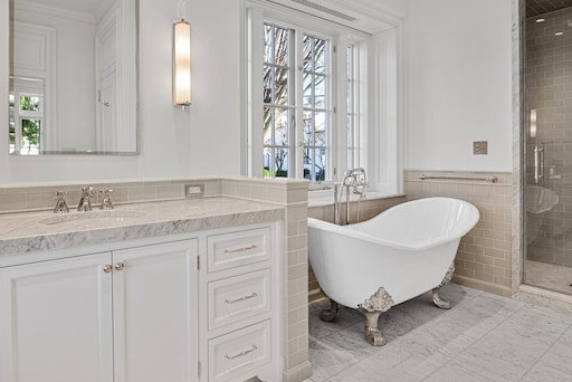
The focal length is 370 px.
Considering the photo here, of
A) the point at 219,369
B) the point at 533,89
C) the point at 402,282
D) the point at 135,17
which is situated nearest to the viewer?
the point at 219,369

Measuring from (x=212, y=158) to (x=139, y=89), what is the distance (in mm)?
591

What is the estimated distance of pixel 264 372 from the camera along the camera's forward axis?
183cm

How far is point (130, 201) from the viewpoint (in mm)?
1963

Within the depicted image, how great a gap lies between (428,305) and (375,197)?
99cm

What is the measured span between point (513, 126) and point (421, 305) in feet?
5.21

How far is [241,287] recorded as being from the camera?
1.71m

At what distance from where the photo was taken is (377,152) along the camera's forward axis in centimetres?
387

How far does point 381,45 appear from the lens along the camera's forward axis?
3.76 m

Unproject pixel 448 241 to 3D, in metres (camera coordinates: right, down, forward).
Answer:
(1.04, 0.32, 2.50)

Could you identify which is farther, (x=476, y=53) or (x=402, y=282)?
(x=476, y=53)

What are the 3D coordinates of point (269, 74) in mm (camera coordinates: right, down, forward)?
(-139, -978, 3073)

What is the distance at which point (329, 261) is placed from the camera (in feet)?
7.76

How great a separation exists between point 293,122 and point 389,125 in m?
1.09

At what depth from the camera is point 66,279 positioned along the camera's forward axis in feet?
4.08

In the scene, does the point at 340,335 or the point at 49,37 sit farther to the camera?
the point at 340,335

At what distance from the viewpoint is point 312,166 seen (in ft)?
11.3

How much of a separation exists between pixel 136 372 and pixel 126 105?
1325 mm

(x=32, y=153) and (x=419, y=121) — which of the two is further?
(x=419, y=121)

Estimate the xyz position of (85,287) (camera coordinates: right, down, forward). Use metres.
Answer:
(-0.71, 0.34, 1.29)

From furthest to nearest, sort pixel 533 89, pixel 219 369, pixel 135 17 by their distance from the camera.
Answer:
pixel 533 89 > pixel 135 17 > pixel 219 369

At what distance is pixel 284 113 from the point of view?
10.4 feet

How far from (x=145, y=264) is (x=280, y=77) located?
220 centimetres
